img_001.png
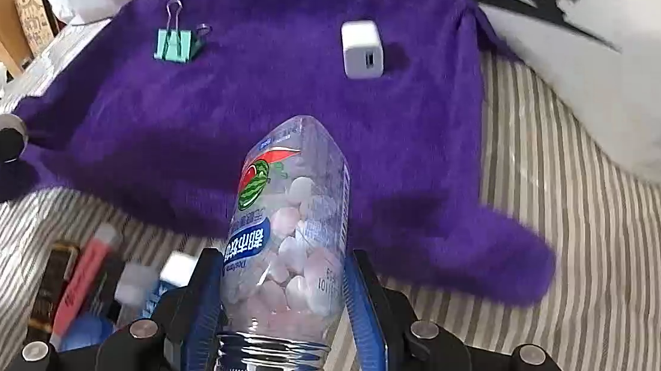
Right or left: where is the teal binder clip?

left

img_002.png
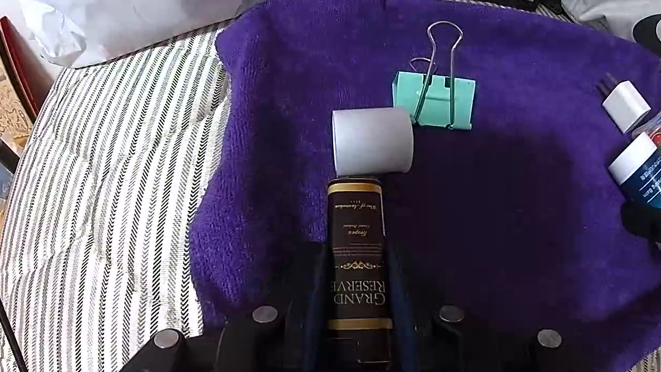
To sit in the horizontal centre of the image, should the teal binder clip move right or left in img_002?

left

